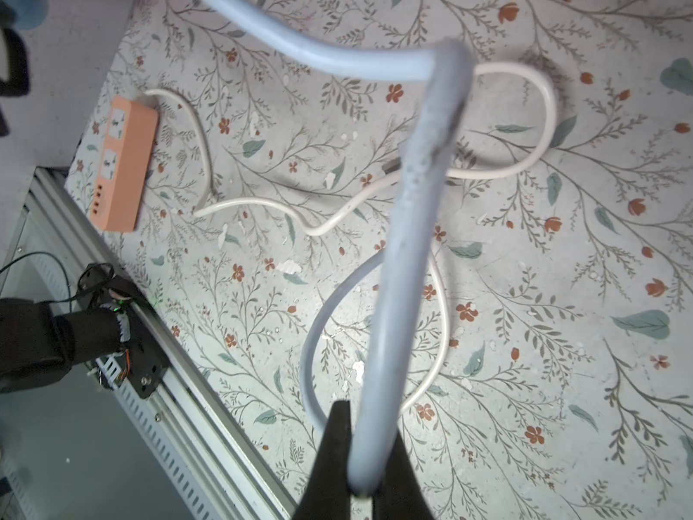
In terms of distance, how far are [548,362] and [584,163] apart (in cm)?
15.0

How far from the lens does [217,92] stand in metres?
0.36

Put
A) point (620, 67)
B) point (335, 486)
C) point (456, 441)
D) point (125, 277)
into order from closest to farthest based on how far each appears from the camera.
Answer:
1. point (335, 486)
2. point (620, 67)
3. point (456, 441)
4. point (125, 277)

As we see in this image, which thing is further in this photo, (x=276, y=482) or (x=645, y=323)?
(x=276, y=482)

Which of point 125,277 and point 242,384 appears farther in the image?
point 125,277

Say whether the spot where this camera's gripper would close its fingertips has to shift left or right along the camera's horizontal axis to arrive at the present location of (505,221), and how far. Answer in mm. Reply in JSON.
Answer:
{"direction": "right", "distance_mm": 128}

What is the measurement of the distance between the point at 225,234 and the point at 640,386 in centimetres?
41.3

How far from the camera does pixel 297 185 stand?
12.51 inches

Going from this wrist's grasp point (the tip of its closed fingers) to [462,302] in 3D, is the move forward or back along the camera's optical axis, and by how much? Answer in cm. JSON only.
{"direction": "forward", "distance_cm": 15.8}

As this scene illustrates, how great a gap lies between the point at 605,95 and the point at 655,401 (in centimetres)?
21.4

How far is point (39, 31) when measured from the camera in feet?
1.41

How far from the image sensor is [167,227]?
1.320 feet

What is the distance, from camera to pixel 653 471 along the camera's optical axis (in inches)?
8.03

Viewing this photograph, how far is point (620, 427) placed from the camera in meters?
0.21

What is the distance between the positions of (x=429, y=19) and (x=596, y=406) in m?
0.33

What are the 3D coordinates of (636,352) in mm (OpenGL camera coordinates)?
(215, -64, -205)

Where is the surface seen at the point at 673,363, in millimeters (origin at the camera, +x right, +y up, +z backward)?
(235, -69, -196)

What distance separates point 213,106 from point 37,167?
0.40 m

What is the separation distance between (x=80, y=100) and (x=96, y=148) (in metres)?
0.12

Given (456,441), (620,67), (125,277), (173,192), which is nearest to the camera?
(620,67)

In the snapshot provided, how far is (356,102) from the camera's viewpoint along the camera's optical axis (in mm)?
287

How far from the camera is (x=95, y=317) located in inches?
15.64

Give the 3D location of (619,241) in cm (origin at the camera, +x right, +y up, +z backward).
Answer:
(20.5, 1.3, -20.6)

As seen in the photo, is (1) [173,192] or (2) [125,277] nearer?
(1) [173,192]

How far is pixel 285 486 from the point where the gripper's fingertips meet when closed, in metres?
0.32

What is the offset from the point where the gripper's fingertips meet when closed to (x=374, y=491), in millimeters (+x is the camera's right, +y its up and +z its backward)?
(0, 1, 30)

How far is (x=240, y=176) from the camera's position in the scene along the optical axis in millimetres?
349
